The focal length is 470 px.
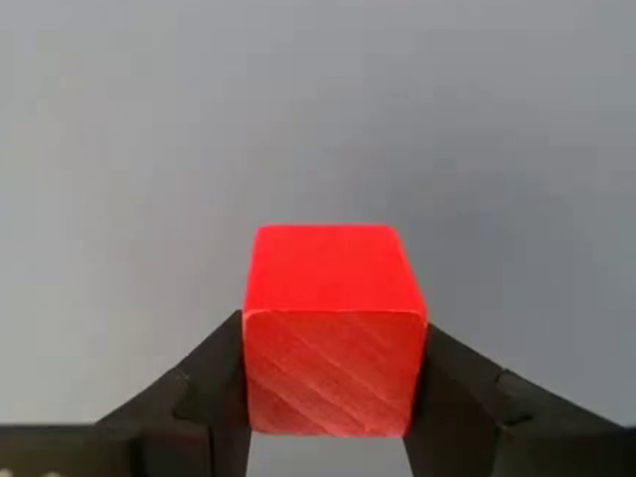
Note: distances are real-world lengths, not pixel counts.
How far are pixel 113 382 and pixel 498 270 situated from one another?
5.36 inches

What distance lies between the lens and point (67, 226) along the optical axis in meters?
0.16

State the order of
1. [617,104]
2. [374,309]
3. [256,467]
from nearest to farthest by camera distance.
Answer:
[374,309] → [617,104] → [256,467]

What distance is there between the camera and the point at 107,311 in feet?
0.53

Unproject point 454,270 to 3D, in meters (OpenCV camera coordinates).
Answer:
(0.036, 0.008, 0.129)

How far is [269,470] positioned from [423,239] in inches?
3.73

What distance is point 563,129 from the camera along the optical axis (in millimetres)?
115

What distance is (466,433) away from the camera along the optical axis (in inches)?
2.69

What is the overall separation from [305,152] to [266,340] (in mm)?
67

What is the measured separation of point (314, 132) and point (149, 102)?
52mm

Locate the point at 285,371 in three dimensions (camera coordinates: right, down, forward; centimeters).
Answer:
(-0.6, 2.3, 8.1)

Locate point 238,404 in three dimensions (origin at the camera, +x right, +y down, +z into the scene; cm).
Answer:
(-1.3, 2.7, 7.6)

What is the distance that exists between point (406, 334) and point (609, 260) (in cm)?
6.9

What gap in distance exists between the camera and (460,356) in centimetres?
8.1

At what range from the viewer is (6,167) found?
0.516 feet

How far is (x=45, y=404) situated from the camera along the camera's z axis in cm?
17.8

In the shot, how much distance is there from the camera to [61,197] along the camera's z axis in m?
0.15

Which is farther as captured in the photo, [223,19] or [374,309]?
[223,19]

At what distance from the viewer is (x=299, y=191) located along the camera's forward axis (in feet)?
0.44

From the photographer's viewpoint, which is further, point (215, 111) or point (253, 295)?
point (215, 111)

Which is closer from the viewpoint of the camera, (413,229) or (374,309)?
(374,309)

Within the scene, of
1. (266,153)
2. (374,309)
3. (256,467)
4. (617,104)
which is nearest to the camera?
(374,309)

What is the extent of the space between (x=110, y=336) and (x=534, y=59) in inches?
6.05
